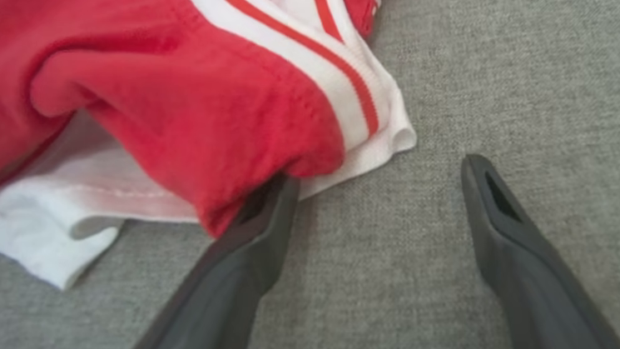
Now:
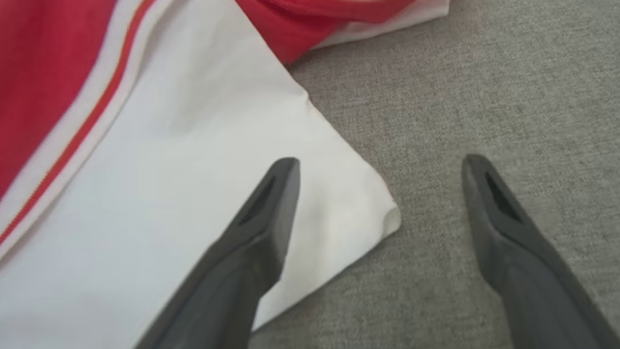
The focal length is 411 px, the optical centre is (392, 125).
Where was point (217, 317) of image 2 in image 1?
on the gripper
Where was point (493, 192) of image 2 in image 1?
on the gripper
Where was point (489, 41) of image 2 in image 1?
out of view
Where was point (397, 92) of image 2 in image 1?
out of view
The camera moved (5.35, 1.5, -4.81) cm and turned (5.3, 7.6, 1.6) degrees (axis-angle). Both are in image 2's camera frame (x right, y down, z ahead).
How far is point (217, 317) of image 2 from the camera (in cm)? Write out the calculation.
Same point in image 1: it moves with the camera, so can't triangulate
Estimated depth ≈ 6.5 cm
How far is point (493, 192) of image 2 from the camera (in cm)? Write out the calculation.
Same point in image 1: it moves with the camera, so can't triangulate
Estimated depth ≈ 9.4 cm
